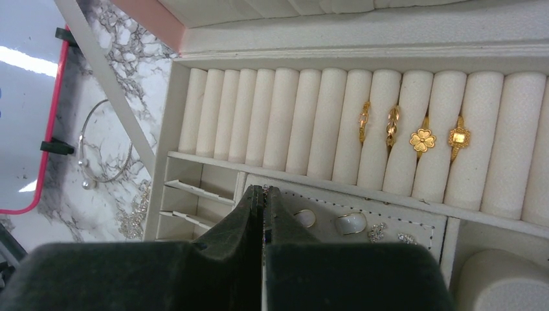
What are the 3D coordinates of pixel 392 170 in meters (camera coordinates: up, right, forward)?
(-0.006, 0.055, 0.133)

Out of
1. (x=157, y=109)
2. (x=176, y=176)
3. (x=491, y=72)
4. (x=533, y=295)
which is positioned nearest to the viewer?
(x=533, y=295)

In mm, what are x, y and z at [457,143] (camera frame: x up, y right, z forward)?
(6, 78, 120)

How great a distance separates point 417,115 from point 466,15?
4.3 cm

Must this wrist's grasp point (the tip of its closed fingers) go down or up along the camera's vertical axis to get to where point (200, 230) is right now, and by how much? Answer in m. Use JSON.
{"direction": "down", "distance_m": 0.038}

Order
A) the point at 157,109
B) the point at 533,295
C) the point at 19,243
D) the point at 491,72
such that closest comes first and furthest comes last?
the point at 533,295 → the point at 491,72 → the point at 157,109 → the point at 19,243

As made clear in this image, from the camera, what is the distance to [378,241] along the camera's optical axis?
129 mm

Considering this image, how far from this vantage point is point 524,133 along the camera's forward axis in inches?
4.34

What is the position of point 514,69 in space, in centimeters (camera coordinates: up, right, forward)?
(3.5, 9.6, 11.2)

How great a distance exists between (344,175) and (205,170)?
0.119 meters

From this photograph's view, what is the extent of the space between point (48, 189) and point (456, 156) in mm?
522

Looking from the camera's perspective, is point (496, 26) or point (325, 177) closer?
point (496, 26)

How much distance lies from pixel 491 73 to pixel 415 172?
0.168 ft

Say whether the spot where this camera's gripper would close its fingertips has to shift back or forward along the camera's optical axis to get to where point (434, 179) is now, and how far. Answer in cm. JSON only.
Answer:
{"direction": "back", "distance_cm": 2.5}

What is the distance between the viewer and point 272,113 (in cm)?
16.5

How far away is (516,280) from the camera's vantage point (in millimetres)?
96

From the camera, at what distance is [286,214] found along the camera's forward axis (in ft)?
0.335

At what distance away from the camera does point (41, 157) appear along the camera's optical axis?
0.379 m

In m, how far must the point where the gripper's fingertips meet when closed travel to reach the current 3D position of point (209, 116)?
0.071

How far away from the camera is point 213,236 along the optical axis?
0.270 feet

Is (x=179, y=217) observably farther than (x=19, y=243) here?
No

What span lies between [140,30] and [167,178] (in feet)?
0.798

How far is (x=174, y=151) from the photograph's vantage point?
0.626 ft

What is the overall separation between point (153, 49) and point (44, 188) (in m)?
0.295

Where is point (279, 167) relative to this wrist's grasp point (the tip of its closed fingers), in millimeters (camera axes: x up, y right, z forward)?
(13, 7, 10)

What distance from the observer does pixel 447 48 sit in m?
0.116
